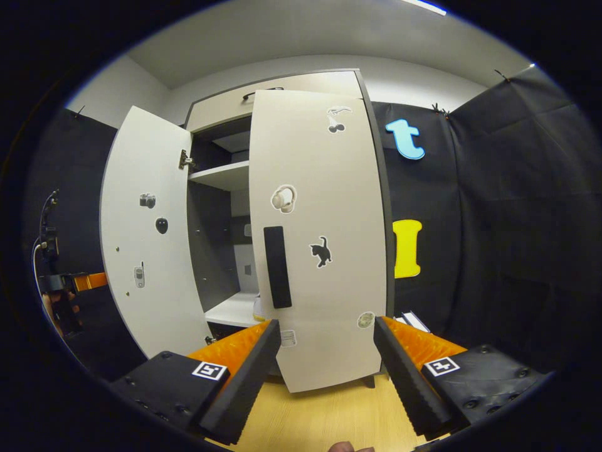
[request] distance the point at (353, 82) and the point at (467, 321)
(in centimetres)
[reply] About 133.1 cm.
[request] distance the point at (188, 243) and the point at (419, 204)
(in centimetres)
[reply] About 99.5 cm.
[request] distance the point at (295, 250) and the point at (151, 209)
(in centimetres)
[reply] About 33.8 cm.
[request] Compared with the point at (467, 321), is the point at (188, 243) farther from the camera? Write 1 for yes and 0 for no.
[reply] 0
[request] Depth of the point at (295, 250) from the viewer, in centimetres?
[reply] About 34.8 cm.
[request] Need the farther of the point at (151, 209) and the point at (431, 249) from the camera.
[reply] The point at (431, 249).
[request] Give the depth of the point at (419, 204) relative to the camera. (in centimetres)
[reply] About 87.5 cm.
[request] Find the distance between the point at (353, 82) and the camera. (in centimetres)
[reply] About 39.7 cm.
